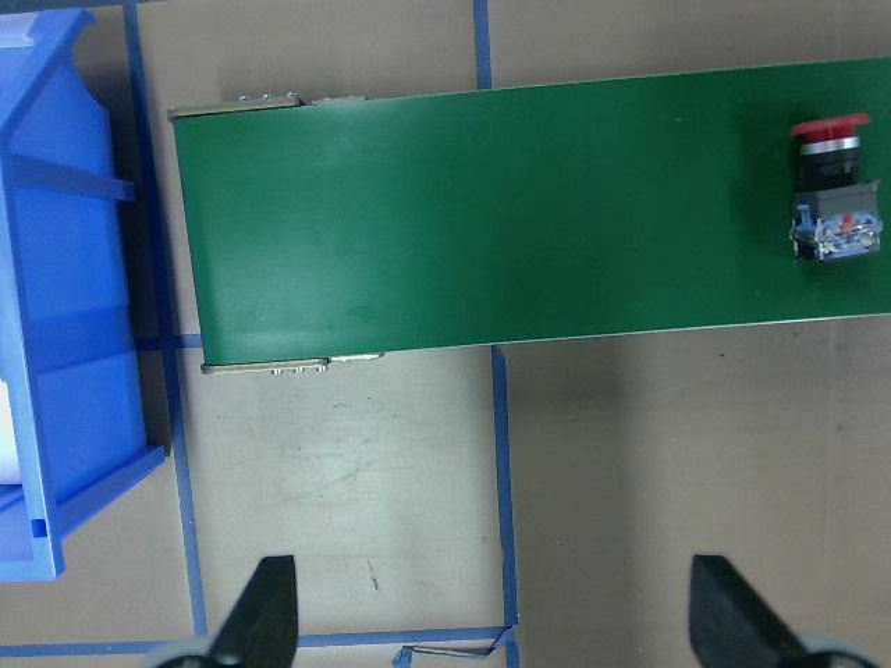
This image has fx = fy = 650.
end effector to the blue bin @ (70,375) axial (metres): 0.22
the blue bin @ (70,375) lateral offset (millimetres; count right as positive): -239
